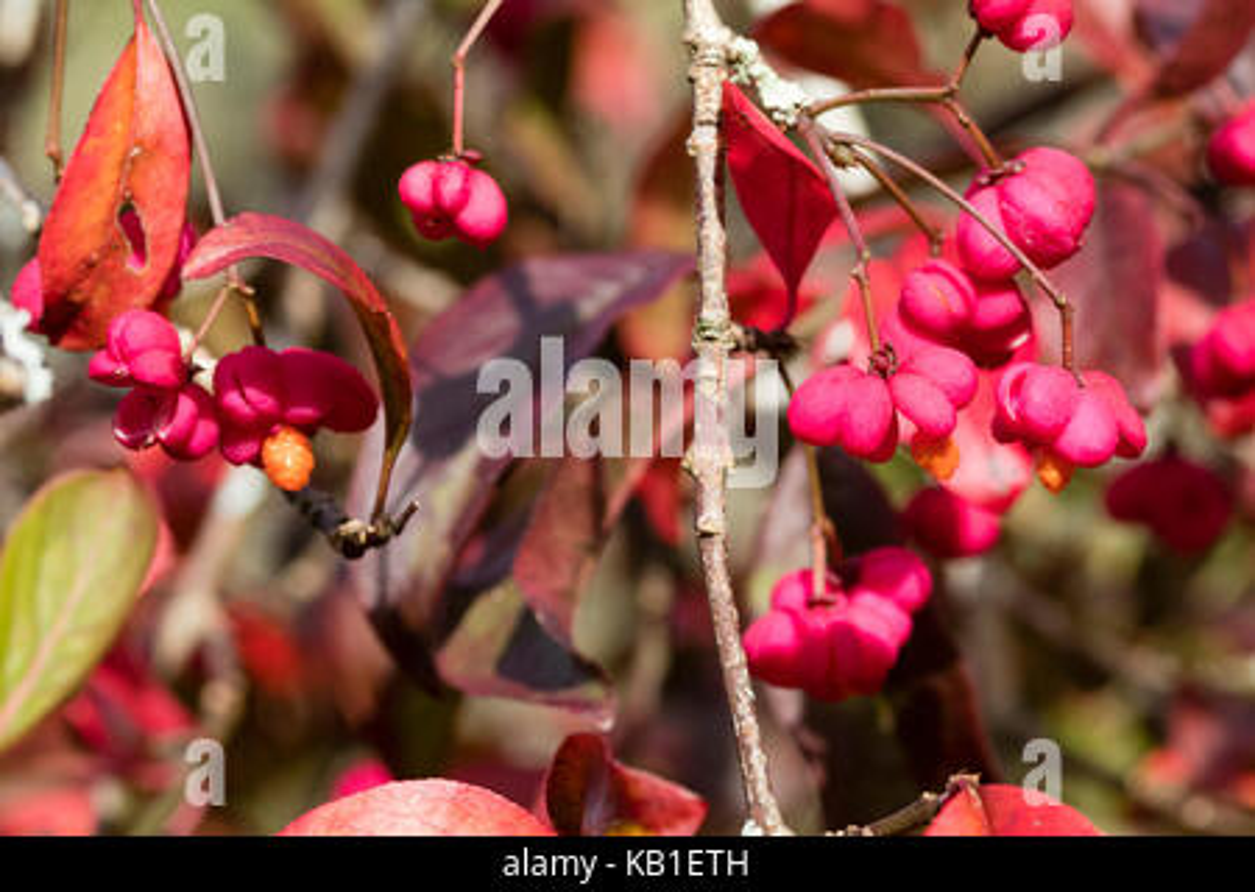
Depth to the pink seed capsule at (455, 202), please.
Answer: 24.4 centimetres
Depth estimate for point (1058, 235), please.
Answer: 23.8 centimetres
Which would the camera see as farther away: point (587, 514) or the slender stem at (994, 232)?
Answer: point (587, 514)
At what distance from the camera does point (1033, 246) appear?
Answer: 23.9 centimetres
Between point (1058, 235) and the pink seed capsule at (455, 202), what's the distance?
Answer: 6.2 centimetres
Calculate the distance from point (587, 514) to the slender stem at (994, 232).
Answer: 6.2 centimetres
